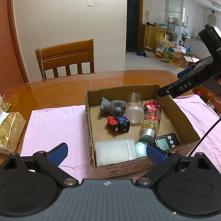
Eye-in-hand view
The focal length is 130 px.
the pink cloth located at (54, 129) ↔ the white plastic case located at (114, 151) distance	21 centimetres.
distance from camera to pixel (117, 105)	34 centimetres.
the table located at (67, 92) depth value	49 centimetres.
the white plastic case located at (114, 151) range from camera	24 centimetres.
distance from the small digital scale located at (167, 141) to the wooden chair located at (67, 59)	74 centimetres.
distance from camera to the black-and-red toy car located at (117, 124)	31 centimetres.
the gold bag located at (6, 130) z-depth	27 centimetres.
the grey elephant toy located at (111, 106) distance to camera	35 centimetres.
